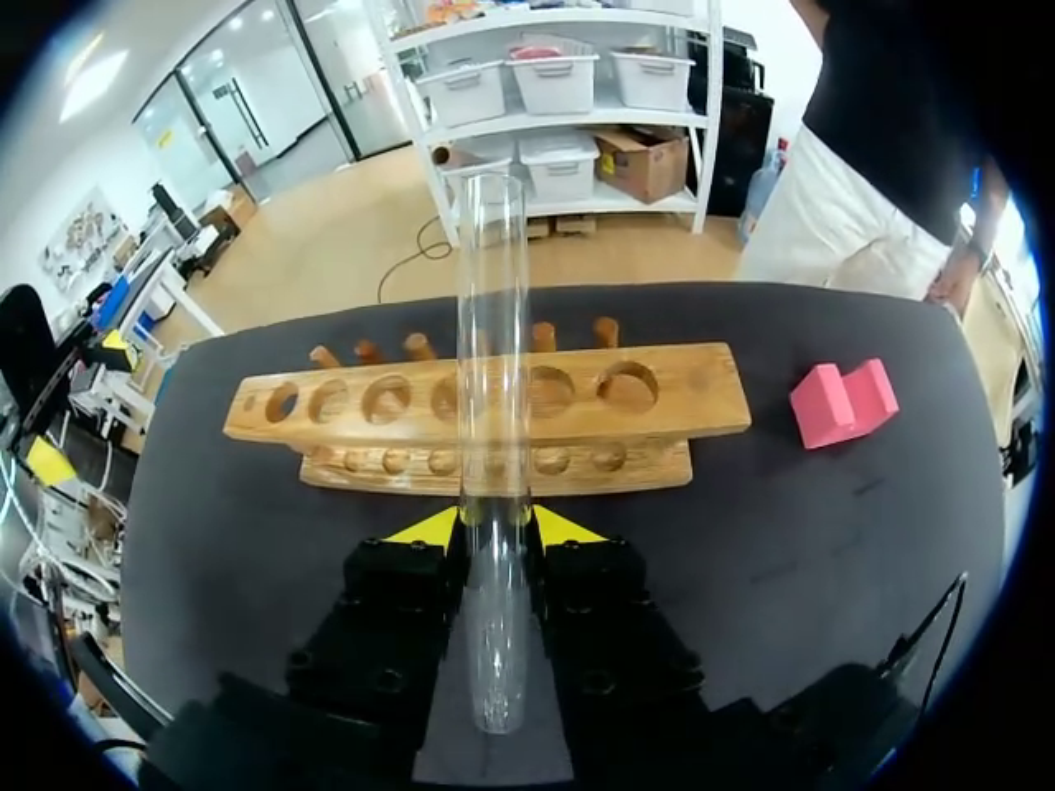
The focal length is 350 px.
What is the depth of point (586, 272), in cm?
131.9
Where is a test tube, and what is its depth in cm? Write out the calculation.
Pixel: (492, 262)
Edges: (460, 454), (528, 454)
Span in pixels = 528 - 460 = 68 px
Real span ≈ 1.9 cm
Distance from the camera = focal length * real span / span in pixels = 350 * 1.9 / 68 = 9.8 cm
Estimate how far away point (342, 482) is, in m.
0.20
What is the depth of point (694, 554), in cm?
15.1
